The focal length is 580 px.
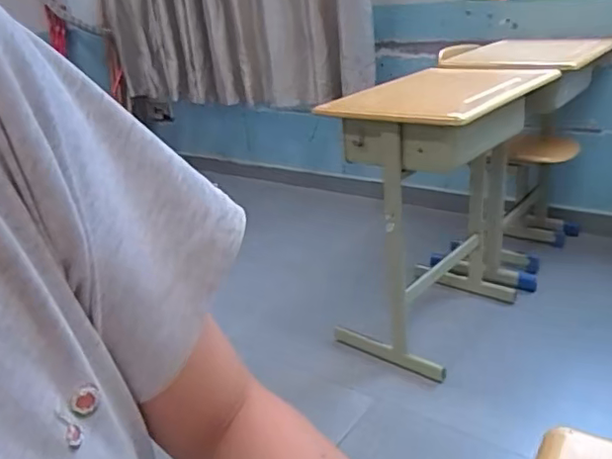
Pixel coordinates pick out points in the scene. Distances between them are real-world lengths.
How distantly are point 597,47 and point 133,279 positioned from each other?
1.938 metres

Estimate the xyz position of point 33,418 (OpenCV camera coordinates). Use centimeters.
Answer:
(-9.8, 6.8, 21.0)

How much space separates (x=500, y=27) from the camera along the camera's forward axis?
2.117m

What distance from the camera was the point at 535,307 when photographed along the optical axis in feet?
6.175

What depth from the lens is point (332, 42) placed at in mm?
2385

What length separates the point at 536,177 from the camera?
221.8 cm

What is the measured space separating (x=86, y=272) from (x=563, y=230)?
234.4 centimetres

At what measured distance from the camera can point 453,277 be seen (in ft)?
6.635

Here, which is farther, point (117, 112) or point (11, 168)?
point (117, 112)

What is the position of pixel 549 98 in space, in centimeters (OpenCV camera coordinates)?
(77.6, -41.8, 183.0)

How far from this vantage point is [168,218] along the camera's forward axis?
0.905 ft

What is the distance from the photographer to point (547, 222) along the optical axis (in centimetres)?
235.7

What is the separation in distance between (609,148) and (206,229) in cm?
217.2

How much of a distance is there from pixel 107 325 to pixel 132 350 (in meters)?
0.019

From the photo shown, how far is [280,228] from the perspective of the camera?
2.562 metres

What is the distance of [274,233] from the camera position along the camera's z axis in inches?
97.71

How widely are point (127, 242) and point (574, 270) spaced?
199.3 centimetres

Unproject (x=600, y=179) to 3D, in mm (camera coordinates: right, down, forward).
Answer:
(1113, -189, 2164)

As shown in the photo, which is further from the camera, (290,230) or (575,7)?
(290,230)

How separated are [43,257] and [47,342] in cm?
3.2

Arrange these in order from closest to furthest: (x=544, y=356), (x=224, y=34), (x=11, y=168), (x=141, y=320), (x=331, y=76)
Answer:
(x=11, y=168) → (x=141, y=320) → (x=544, y=356) → (x=331, y=76) → (x=224, y=34)

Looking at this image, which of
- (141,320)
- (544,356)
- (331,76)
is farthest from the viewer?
(331,76)
